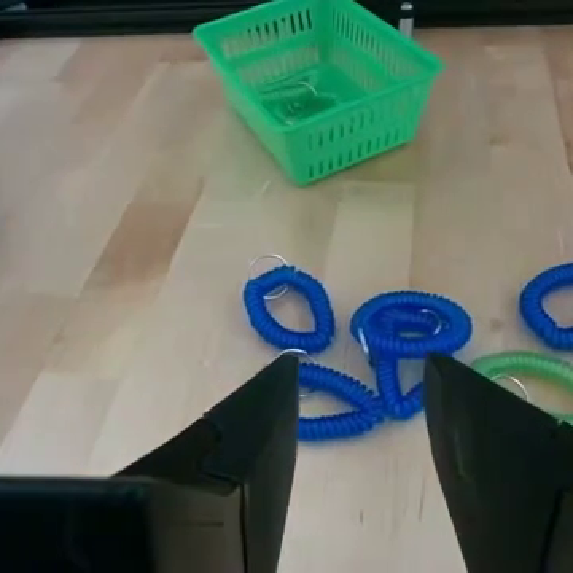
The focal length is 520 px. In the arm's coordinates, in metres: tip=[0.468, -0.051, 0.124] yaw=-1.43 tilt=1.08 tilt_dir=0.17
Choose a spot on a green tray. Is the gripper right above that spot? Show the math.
Green tray: at (322, 70)
Going straight down, the gripper lands at: (352, 548)
Error right in the picture ≈ -0.002 m
Error up in the picture ≈ 0.350 m
Picture right, in the arm's axes = (cos(yaw), sin(yaw)) = (cos(-1.43), sin(-1.43)) = (0.140, -0.990)
Picture up, in the arm's axes = (-sin(yaw), cos(yaw)) = (0.990, 0.140)
Move = error right × picture right + error up × picture up = -0.002 × (0.140, -0.990) + 0.350 × (0.990, 0.140) = (0.346, 0.051) m
Goal = tip + move = (0.468, -0.051) + (0.346, 0.051) = (0.814, 0.000) m
Length of the move = √(0.346² + 0.051²) = 0.350 m
Lined up (within 0.02 m)? 0.350 ≥ 0.02, so no
